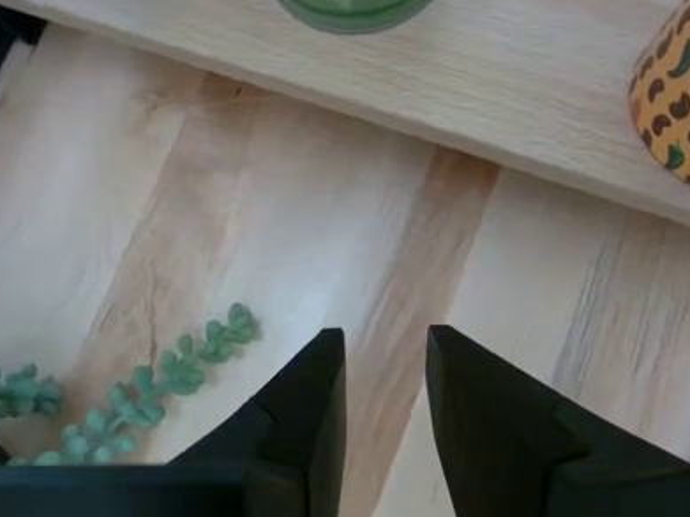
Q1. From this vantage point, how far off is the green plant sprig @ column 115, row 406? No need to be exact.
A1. Roughly 21 centimetres.

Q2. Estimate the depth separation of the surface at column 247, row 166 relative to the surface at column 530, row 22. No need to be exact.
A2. Roughly 5 centimetres.

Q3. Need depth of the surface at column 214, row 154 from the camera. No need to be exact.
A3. Roughly 24 centimetres.

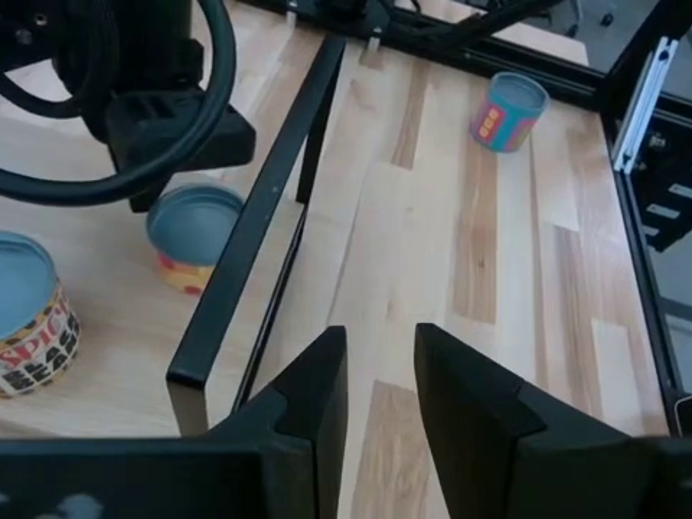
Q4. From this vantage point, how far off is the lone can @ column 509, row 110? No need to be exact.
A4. Roughly 48 centimetres.

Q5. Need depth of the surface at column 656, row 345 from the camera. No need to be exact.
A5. Roughly 40 centimetres.

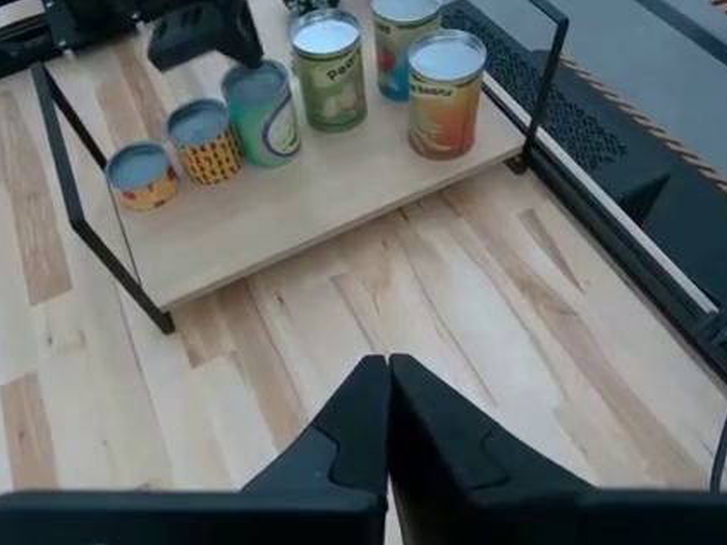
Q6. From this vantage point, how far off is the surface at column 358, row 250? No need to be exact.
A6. Roughly 57 centimetres.

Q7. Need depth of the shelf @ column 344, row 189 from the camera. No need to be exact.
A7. Roughly 55 centimetres.

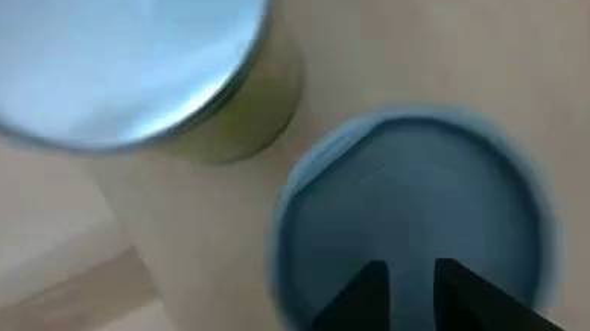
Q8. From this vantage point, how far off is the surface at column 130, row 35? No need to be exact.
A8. Roughly 10 centimetres.

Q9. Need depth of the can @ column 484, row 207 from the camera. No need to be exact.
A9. Roughly 11 centimetres.

